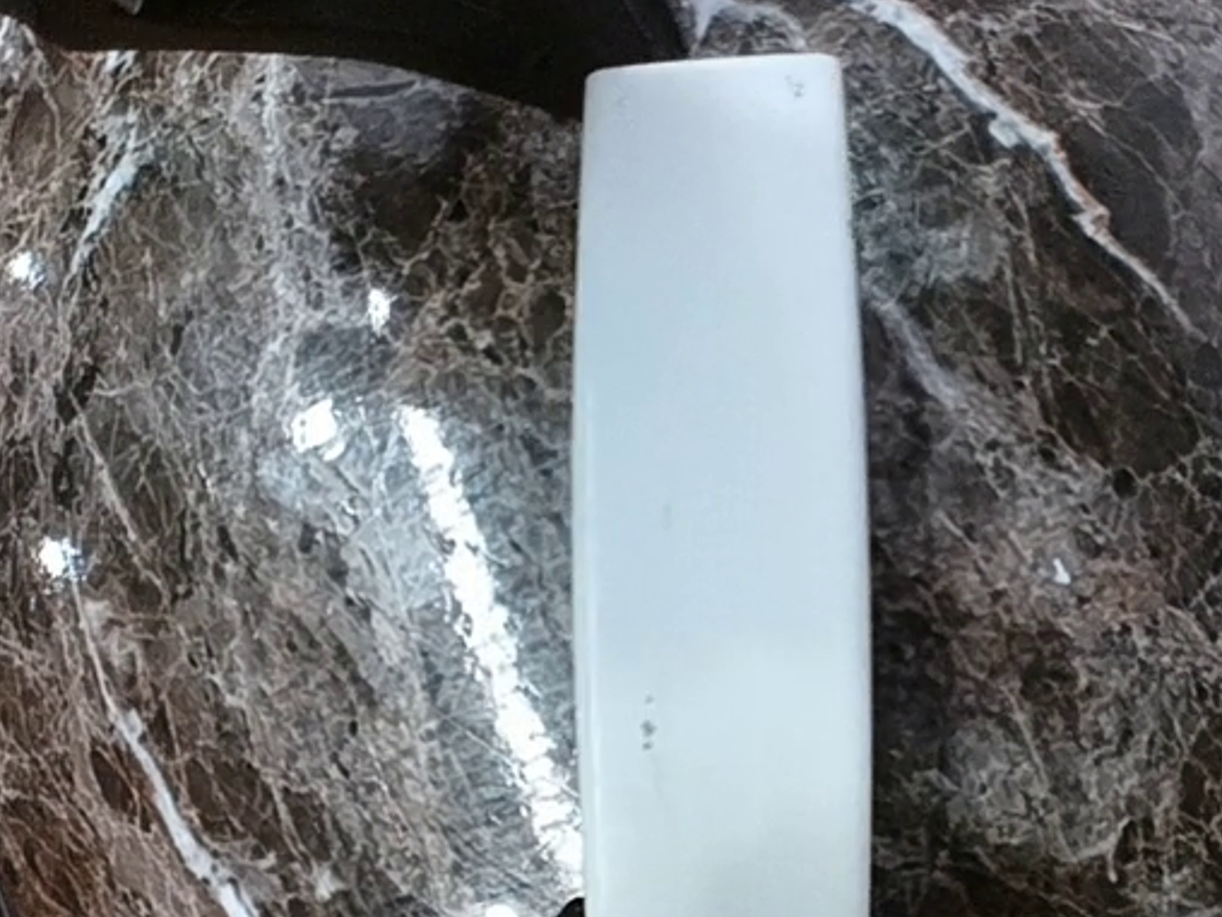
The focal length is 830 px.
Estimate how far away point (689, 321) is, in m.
0.08
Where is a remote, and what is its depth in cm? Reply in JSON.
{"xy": [720, 419], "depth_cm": 7.8}
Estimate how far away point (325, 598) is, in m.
0.11
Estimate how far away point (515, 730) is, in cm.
10.4
